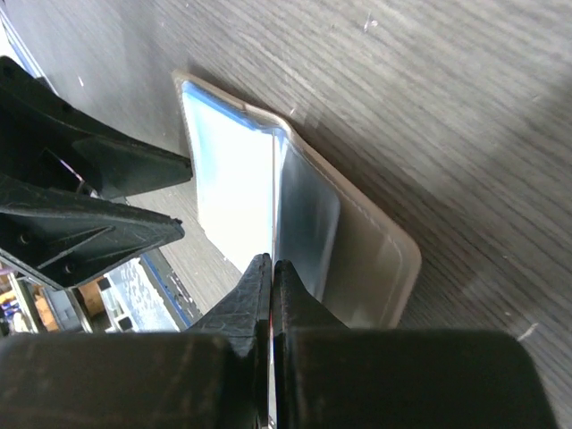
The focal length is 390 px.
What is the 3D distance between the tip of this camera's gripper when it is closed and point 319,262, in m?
0.020

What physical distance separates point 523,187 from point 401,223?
0.132 feet

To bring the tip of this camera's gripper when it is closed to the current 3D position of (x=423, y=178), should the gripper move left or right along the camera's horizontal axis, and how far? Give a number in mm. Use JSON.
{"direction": "right", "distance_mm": 45}

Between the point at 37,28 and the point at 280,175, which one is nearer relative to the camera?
the point at 280,175

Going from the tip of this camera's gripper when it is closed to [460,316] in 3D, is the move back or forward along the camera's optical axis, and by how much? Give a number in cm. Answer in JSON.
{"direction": "back", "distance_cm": 2.8}

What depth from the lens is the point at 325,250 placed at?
152mm

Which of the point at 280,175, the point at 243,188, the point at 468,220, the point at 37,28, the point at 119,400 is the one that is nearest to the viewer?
the point at 119,400

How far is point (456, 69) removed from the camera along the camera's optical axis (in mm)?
93

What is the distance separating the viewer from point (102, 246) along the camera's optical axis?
0.702ft

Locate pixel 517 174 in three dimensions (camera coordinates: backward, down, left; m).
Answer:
(-0.091, -0.009, -0.055)

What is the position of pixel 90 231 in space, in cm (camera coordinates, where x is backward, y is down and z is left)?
(-20.3, 0.9, 10.4)

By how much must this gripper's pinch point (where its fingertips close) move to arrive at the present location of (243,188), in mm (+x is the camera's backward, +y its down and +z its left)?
(-39, -33, 16)

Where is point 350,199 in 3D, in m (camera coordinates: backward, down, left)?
(-0.135, -0.005, -0.022)

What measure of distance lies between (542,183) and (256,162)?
0.110m

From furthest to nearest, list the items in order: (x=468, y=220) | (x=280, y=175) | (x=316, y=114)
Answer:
(x=280, y=175) → (x=316, y=114) → (x=468, y=220)

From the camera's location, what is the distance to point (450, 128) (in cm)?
10.0

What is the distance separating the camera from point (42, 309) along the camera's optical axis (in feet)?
11.858

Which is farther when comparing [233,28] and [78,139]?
[78,139]

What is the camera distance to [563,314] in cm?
9.5

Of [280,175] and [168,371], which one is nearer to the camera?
[168,371]

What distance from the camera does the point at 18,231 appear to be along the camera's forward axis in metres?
0.196

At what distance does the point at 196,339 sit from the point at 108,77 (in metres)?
0.333

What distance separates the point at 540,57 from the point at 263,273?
9.0 cm

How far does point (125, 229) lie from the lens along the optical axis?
20.4 centimetres

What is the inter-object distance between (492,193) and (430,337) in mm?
77

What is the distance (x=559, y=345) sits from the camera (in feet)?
0.326

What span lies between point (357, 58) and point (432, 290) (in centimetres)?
7.7
